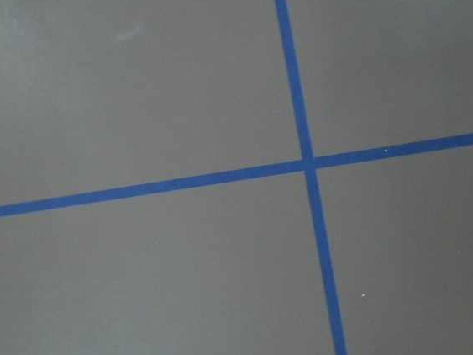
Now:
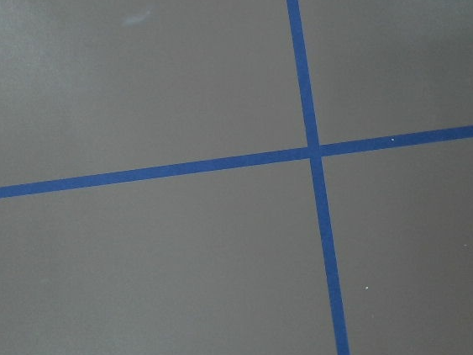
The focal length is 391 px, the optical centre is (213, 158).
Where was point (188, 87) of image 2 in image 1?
[182, 102]
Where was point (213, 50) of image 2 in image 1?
[205, 65]
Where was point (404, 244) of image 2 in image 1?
[398, 252]
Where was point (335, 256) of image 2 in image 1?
[331, 265]
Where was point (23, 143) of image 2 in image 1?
[19, 163]
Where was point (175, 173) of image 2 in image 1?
[171, 189]
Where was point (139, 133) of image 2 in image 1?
[135, 150]
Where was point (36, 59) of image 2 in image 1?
[28, 78]
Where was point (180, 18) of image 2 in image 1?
[170, 32]
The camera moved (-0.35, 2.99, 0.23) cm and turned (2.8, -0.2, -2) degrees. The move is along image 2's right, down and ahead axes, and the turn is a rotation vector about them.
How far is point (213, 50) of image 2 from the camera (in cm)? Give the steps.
In image 1: (205, 65)
Lens distortion: small
Without the rotation = (205, 65) rotated by (-2.8, 0.2, 2) degrees = (209, 85)
Shift in y = 85 - 50 = 35 px
Pixels from centre = 85 - 158 = -73 px
Depth = (focal length · move down - pixels from centre · move ahead) / shift = (391 · 2.99 - (-73) · 0.23) / 35 = (1169.09 - (-16.79)) / 35 = 1185.88 / 35 = 33.9 cm
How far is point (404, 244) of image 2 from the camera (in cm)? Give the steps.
In image 1: (398, 252)
Lens distortion: small
Without the rotation = (398, 252) rotated by (-2.8, 0.2, 2) degrees = (398, 279)
Shift in y = 279 - 244 = 35 px
Pixels from centre = 279 - 158 = 121 px
Depth = (focal length · move down - pixels from centre · move ahead) / shift = (391 · 2.99 - 121 · 0.23) / 35 = (1169.09 - 27.83) / 35 = 1141.26 / 35 = 32.6 cm
